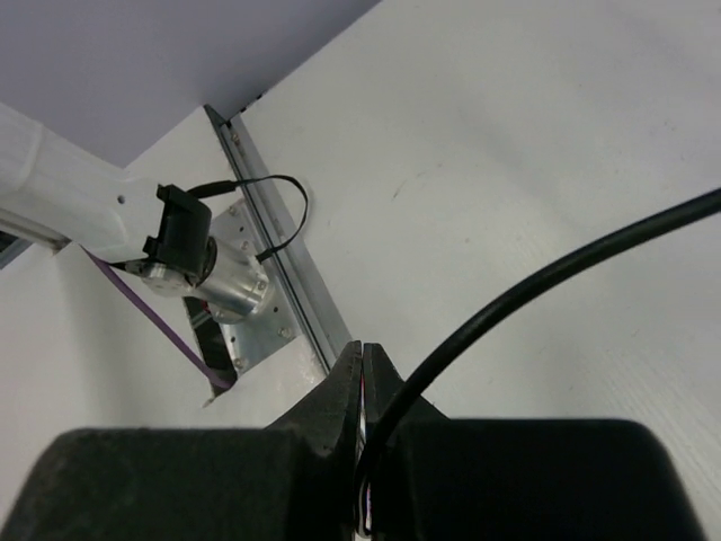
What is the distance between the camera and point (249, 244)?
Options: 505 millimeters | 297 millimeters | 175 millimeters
505 millimeters
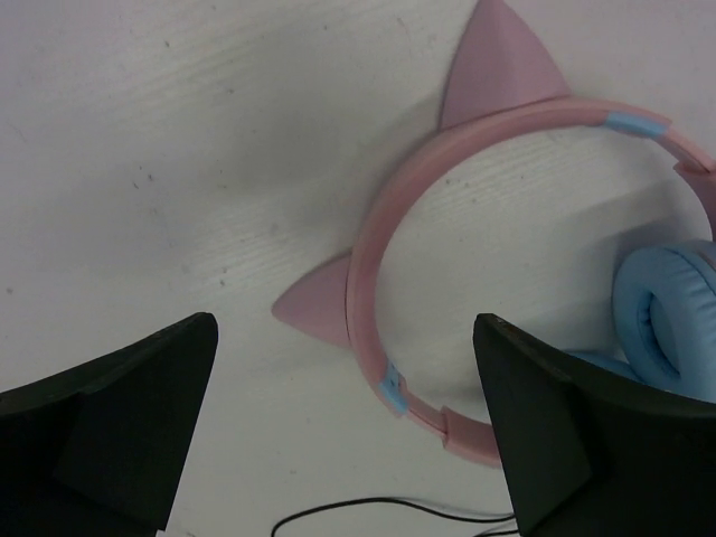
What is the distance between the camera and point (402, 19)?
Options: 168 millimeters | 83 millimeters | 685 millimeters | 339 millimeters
168 millimeters
